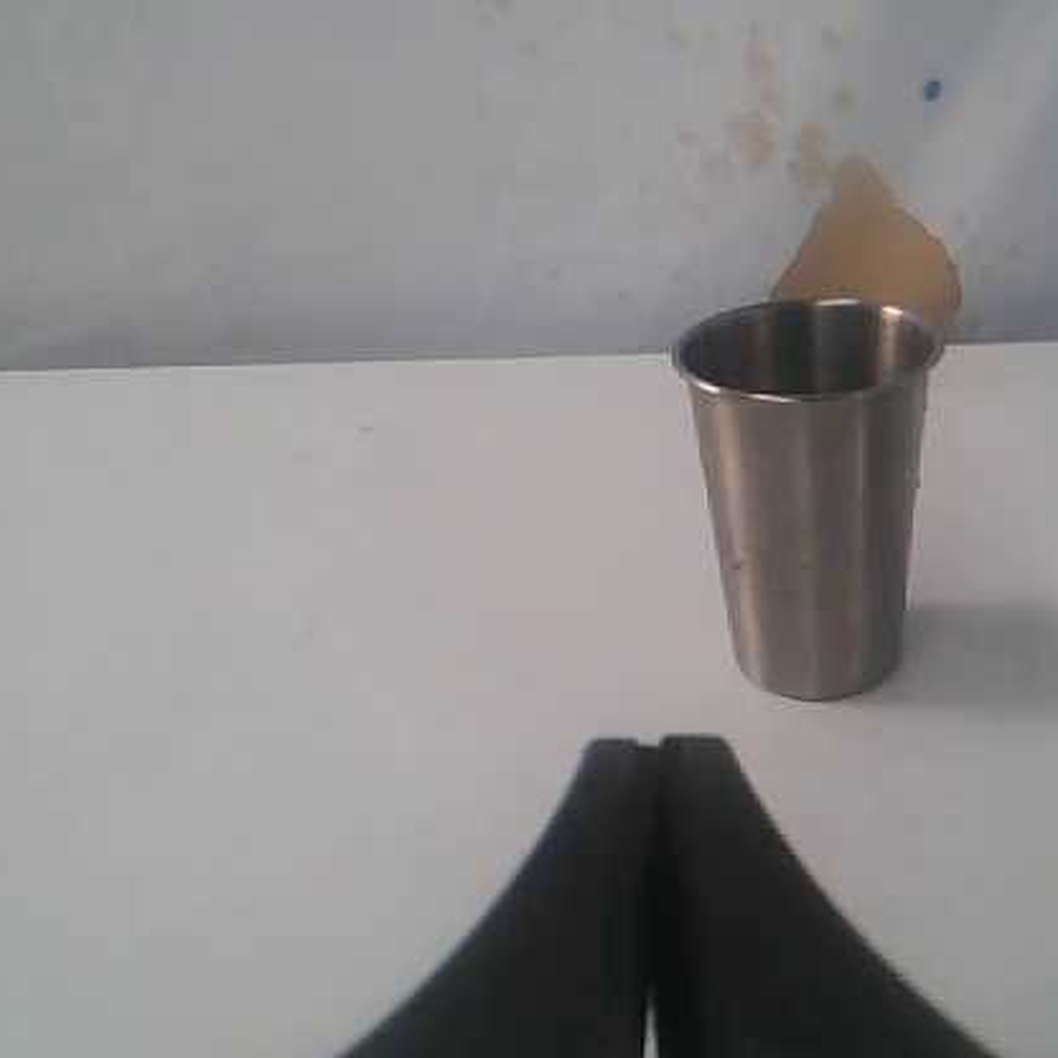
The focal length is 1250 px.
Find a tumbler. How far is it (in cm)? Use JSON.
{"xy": [810, 492], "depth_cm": 37.1}
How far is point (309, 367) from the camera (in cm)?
75.8
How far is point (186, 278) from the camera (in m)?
0.80
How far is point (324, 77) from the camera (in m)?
0.72
